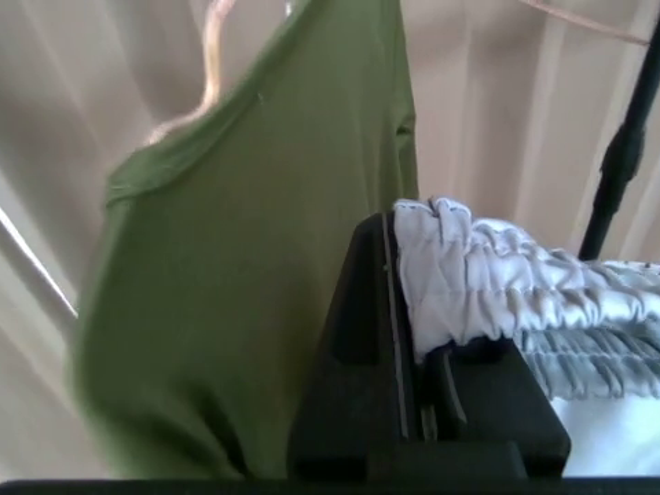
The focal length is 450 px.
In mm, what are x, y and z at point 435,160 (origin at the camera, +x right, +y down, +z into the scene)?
(168, -139, 697)

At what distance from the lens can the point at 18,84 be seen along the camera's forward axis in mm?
514

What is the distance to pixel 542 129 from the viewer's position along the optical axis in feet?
2.357

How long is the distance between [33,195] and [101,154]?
0.099m

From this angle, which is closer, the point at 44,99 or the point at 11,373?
the point at 44,99

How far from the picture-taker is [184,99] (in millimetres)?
572

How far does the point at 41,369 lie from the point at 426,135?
0.724m

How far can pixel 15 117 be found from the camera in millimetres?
533

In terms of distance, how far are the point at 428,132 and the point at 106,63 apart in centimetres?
42.8

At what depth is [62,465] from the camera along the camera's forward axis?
0.878 metres

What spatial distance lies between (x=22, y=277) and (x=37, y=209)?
11.5 cm

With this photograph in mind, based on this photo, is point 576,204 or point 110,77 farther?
point 576,204

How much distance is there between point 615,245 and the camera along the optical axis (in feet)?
3.235

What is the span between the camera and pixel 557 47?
0.636m

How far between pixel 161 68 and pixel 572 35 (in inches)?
22.68

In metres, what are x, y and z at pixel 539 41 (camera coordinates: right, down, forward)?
(0.308, -0.303, 0.626)

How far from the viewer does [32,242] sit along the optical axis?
0.626m

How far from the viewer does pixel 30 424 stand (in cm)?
79.9

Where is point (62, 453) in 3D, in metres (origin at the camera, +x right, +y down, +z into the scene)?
(-0.496, 0.384, 0.861)

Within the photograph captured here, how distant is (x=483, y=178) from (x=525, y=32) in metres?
0.234

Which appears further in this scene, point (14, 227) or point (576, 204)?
point (576, 204)
